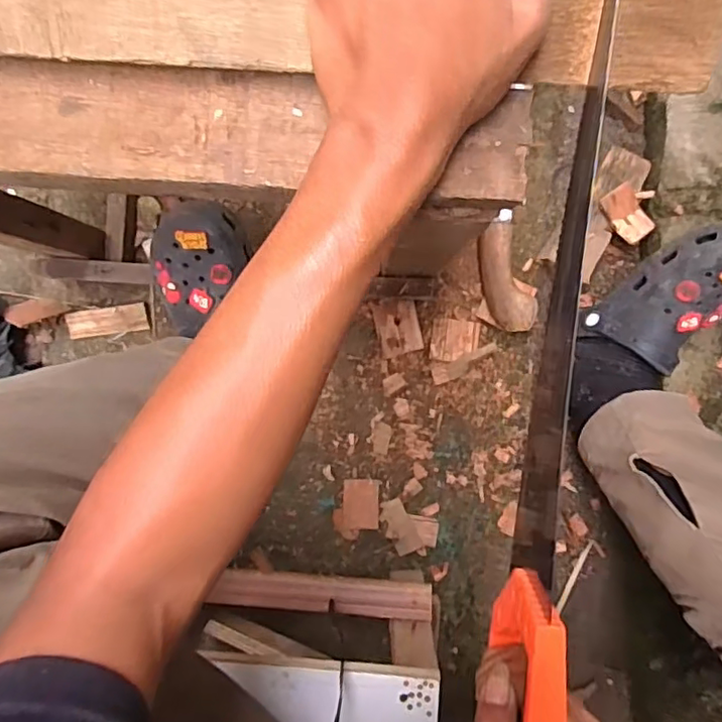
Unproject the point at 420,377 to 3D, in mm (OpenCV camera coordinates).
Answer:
(75, 21, 737)

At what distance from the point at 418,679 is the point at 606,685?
355 mm

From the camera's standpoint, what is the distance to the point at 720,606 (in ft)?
1.538

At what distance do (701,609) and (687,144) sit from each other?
491 millimetres

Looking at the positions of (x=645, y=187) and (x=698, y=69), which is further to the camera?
(x=645, y=187)

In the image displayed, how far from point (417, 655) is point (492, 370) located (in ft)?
1.104

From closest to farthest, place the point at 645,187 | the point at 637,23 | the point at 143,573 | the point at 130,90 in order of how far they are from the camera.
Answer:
the point at 143,573
the point at 637,23
the point at 130,90
the point at 645,187

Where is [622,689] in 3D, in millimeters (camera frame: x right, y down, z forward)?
(324, 407, 734)

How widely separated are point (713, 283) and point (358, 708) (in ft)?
1.698

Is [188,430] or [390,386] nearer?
[188,430]

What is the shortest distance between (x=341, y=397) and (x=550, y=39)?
0.519 meters

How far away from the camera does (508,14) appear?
245mm

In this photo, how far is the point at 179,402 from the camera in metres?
0.263

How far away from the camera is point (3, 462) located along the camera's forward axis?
12.31 inches

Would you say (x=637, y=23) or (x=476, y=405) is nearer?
(x=637, y=23)

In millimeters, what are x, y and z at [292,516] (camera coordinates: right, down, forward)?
(-85, 195, 740)

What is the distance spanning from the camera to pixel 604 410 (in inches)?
24.30

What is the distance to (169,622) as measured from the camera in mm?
263

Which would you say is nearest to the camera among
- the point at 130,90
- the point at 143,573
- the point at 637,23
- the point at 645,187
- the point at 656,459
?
the point at 143,573

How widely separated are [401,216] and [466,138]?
0.071m

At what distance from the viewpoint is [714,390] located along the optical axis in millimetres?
675

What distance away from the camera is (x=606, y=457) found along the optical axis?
1.981 ft

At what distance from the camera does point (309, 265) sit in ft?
0.855
